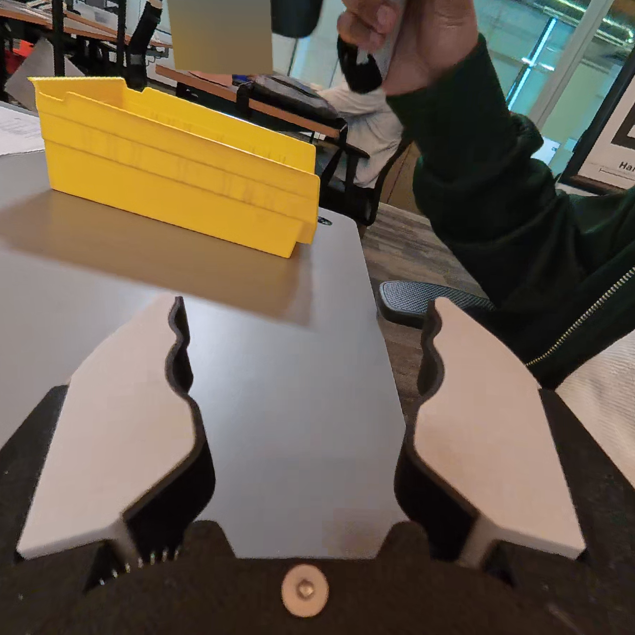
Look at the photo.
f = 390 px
[INFO] distance camera to the yellow bin at 172,168 (mm): 398
[INFO] point 524,181 camera range (mm): 337
[INFO] point 490,207 z-depth (mm): 348
[INFO] point 576,379 camera range (mm): 284
[INFO] farther one between point 150,317 and point 242,187: point 242,187
